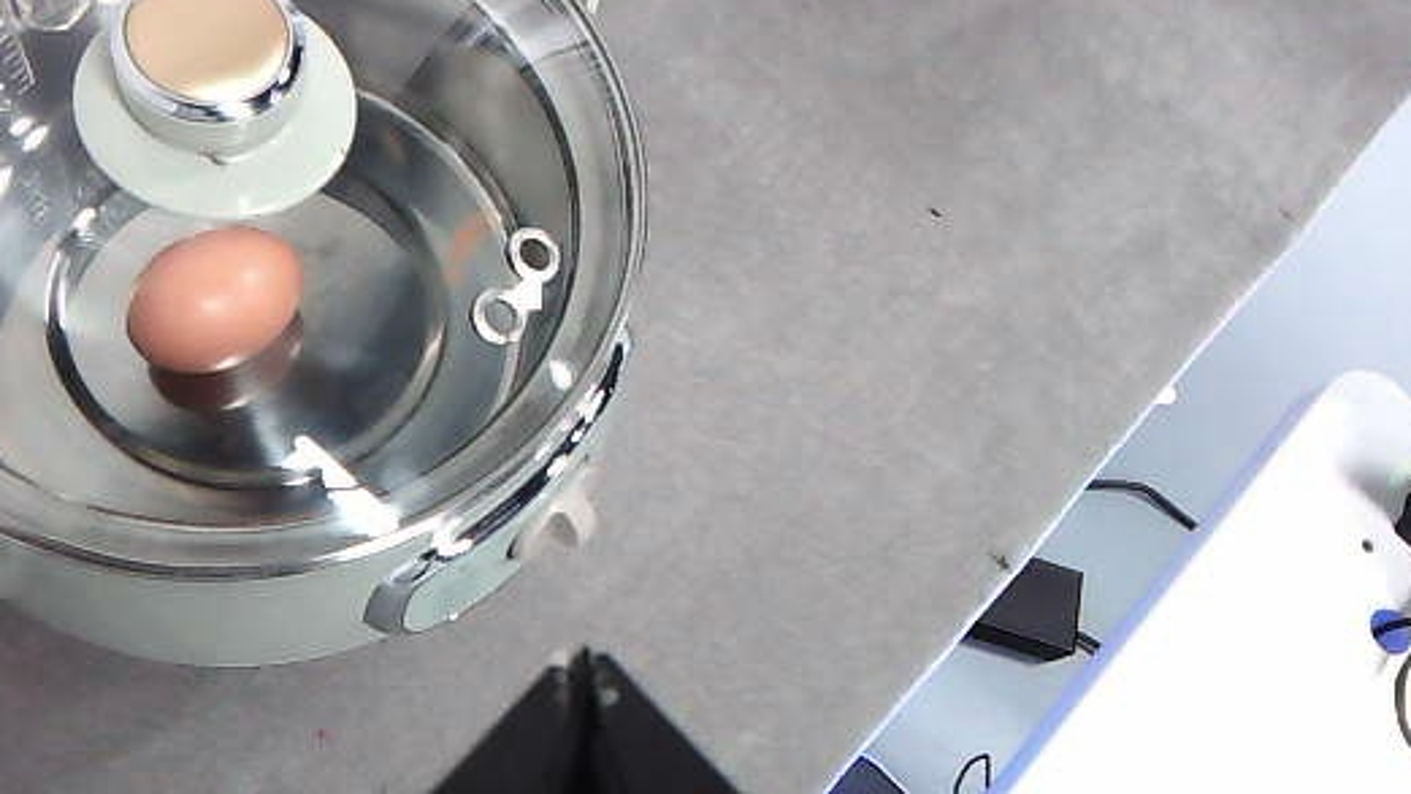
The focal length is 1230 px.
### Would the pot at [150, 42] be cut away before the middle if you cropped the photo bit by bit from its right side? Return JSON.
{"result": "no"}

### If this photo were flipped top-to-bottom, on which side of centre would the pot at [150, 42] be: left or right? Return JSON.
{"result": "left"}

